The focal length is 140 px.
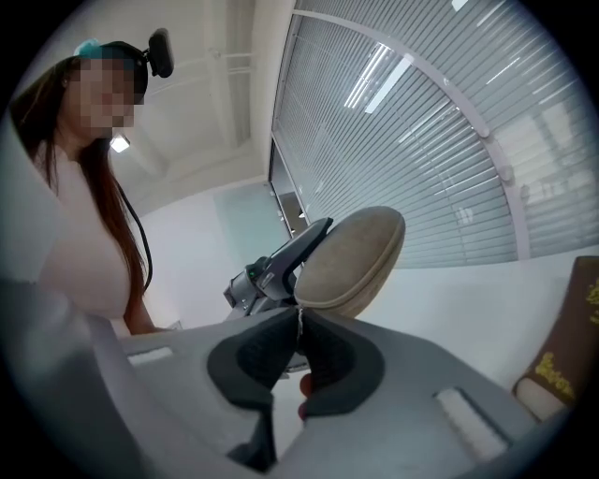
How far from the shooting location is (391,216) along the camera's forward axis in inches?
5.21

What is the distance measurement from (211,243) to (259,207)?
87.2 cm

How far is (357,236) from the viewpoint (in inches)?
4.85

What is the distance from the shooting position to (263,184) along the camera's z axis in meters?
2.12

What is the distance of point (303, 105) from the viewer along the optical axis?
69.1 cm

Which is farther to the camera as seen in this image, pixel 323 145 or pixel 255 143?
pixel 255 143

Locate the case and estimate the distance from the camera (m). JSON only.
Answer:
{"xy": [352, 262], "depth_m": 0.110}

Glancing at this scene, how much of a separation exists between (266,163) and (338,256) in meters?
2.19

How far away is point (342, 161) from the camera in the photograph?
61.4cm

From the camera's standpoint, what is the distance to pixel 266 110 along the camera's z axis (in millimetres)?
1163

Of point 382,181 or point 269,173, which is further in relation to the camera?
point 269,173

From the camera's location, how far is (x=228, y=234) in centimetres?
185.4

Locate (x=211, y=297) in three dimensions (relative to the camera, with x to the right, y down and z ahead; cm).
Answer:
(-118.8, 83.2, 164.7)

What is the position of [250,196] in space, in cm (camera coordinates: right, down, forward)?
(-74.8, -60.5, 203.7)

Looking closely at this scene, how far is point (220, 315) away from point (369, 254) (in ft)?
7.12

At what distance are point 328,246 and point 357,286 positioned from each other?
1.78 inches

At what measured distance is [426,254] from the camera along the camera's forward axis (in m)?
0.37

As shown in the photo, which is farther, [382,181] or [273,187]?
[273,187]
